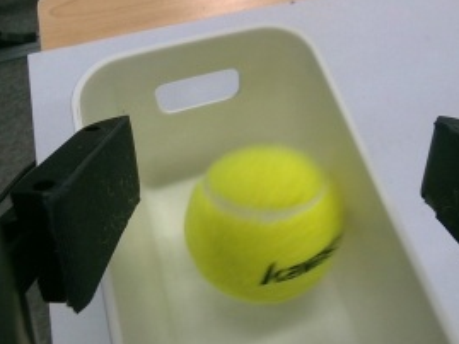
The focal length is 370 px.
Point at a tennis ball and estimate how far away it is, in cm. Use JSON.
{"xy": [263, 217], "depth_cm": 15.0}
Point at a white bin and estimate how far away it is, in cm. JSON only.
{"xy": [359, 327], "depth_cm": 17.3}
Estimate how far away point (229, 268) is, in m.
0.153
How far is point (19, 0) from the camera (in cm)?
125.8
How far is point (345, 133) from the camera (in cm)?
13.9
